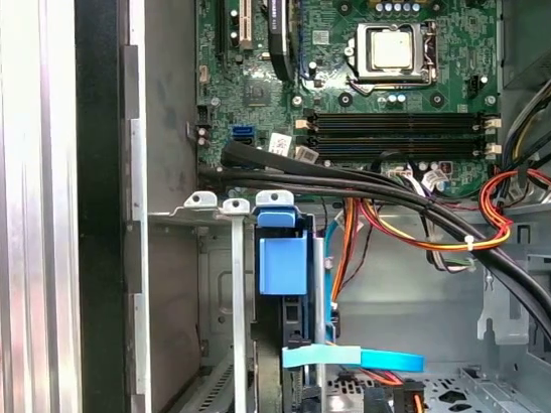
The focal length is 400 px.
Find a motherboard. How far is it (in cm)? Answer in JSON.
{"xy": [341, 83], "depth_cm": 32.3}
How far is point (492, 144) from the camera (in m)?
0.308
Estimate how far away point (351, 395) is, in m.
0.296
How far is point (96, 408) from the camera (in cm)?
16.7
